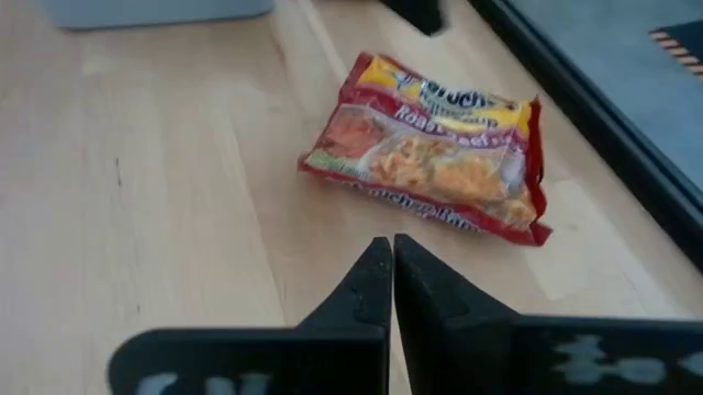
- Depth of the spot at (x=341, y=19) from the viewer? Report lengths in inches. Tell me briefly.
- 12.3 inches, roughly.
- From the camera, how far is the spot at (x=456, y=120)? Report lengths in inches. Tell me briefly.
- Depth: 8.7 inches.
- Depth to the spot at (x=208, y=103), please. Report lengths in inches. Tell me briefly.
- Its depth is about 9.9 inches.
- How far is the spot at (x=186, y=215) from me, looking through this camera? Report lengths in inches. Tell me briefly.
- About 8.2 inches from the camera.
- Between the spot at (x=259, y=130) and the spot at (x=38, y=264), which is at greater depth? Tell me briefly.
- The spot at (x=259, y=130), by depth.
